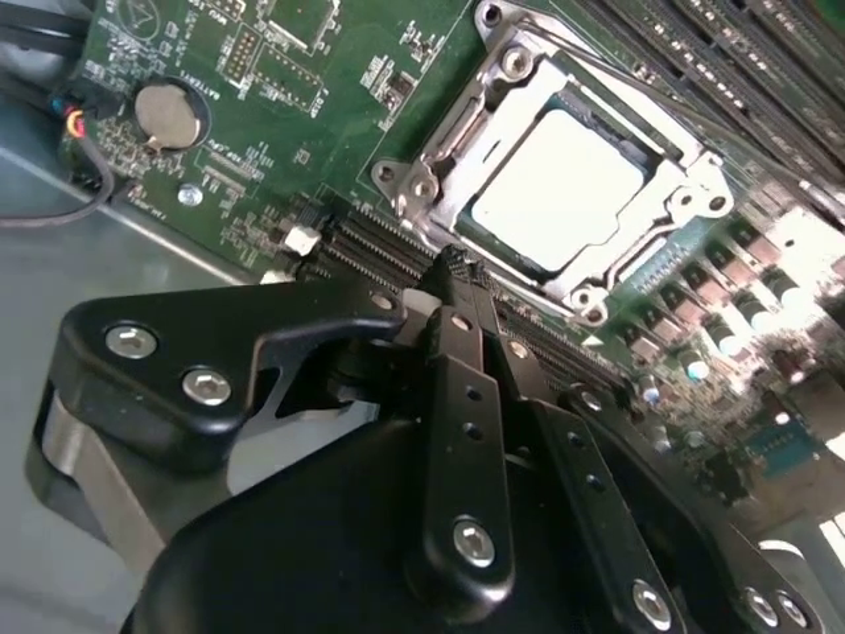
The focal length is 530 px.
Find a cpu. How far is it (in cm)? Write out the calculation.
Pixel: (561, 184)
Opposite edges: (517, 251), (603, 139)
Apparent size = sqrt((603 - 517)^2 + (251 - 139)^2) = 141 px
Real size ≈ 4.3 cm
Depth = focal length * real size / apparent size = 530 * 4.3 / 141 = 16.2 cm
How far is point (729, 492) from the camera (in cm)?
22.3
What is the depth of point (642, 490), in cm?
9.8
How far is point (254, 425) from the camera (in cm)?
9.2
